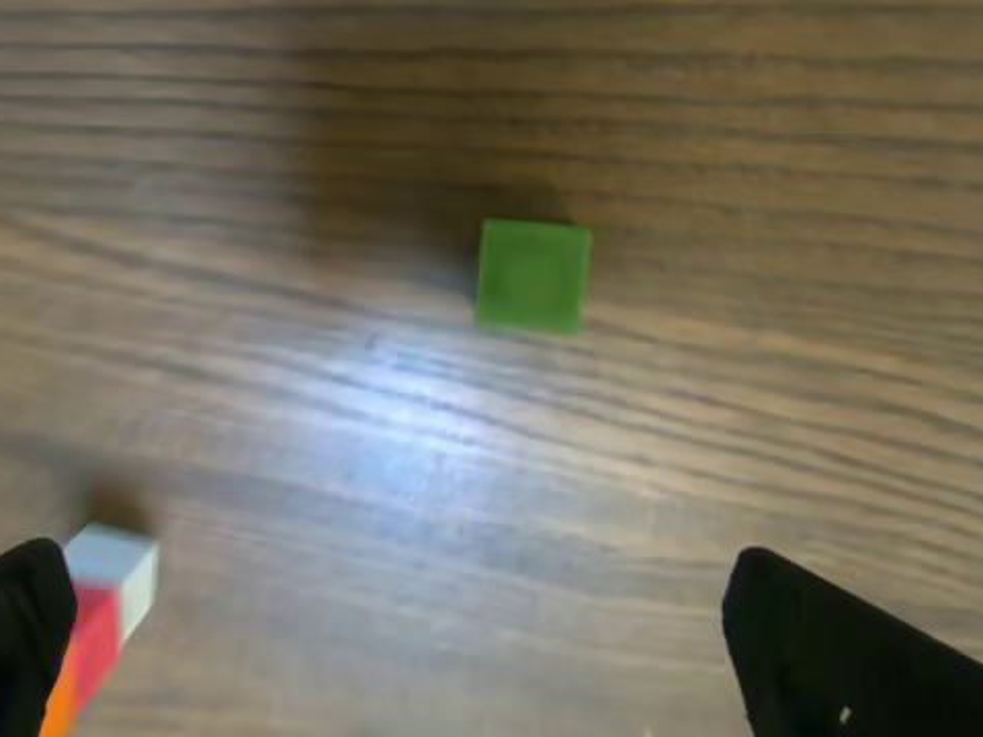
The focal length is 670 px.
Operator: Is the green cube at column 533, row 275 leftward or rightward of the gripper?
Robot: The green cube at column 533, row 275? right.
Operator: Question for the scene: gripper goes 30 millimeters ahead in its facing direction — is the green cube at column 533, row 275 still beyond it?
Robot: yes
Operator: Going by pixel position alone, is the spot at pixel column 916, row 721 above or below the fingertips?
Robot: The spot at pixel column 916, row 721 appears below the fingertips in the image.
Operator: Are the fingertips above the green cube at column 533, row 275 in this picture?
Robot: No.
